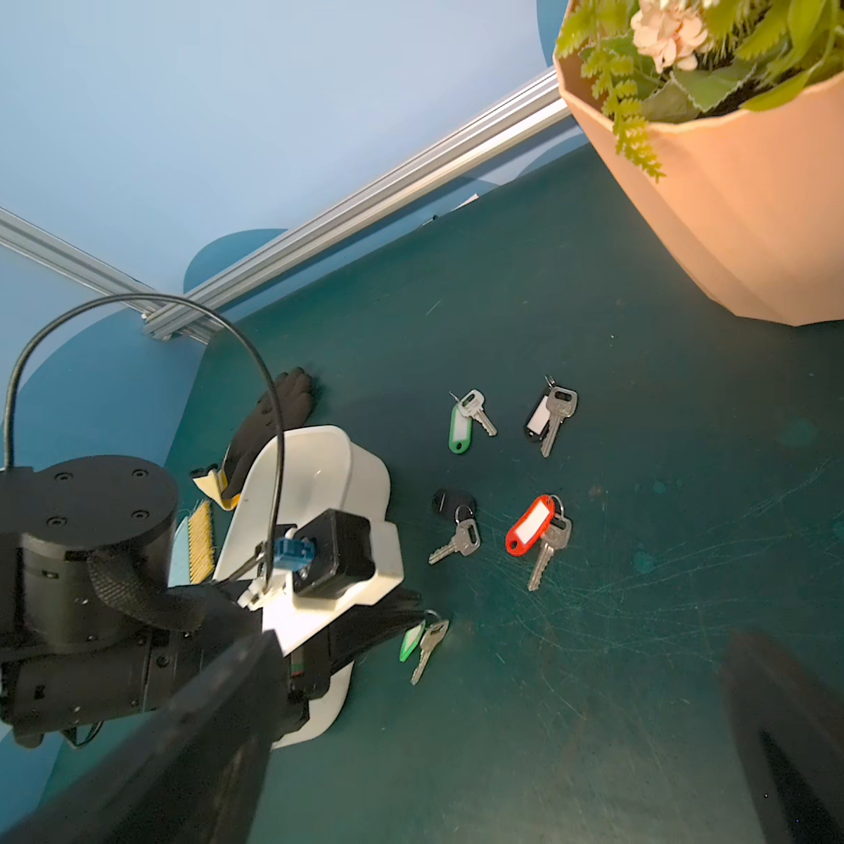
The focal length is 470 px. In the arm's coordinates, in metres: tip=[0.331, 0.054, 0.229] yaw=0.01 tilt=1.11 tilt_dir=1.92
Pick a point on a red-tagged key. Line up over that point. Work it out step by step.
Red-tagged key: pixel (532, 525)
Going straight down, the gripper lands at: (730, 699)
Error right in the picture ≈ -0.113 m
Error up in the picture ≈ 0.106 m
Picture right, in the arm's axes = (cos(yaw), sin(yaw)) = (cos(0.01), sin(0.01)) = (1.000, 0.010)
Picture up, in the arm's axes = (-sin(yaw), cos(yaw)) = (-0.010, 1.000)
Move = error right × picture right + error up × picture up = -0.113 × (1.000, 0.010) + 0.106 × (-0.010, 1.000) = (-0.114, 0.105) m
Goal = tip + move = (0.331, 0.054) + (-0.114, 0.105) = (0.217, 0.159) m
Distance to move = √((-0.114)² + 0.105²) = 0.155 m
Lined up before the move (within 0.02 m)? 0.155 ≥ 0.02, so no
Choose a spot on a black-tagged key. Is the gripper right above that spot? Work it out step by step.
Black-tagged key: pixel (452, 502)
Going straight down, the gripper lands at: (730, 699)
Error right in the picture ≈ -0.190 m
Error up in the picture ≈ 0.138 m
Picture right, in the arm's axes = (cos(yaw), sin(yaw)) = (cos(0.01), sin(0.01)) = (1.000, 0.010)
Picture up, in the arm's axes = (-sin(yaw), cos(yaw)) = (-0.010, 1.000)
Move = error right × picture right + error up × picture up = -0.190 × (1.000, 0.010) + 0.138 × (-0.010, 1.000) = (-0.191, 0.136) m
Goal = tip + move = (0.331, 0.054) + (-0.191, 0.136) = (0.140, 0.190) m
Distance to move = √((-0.191)² + 0.136²) = 0.234 m
Lined up (within 0.02 m)? 0.234 ≥ 0.02, so no
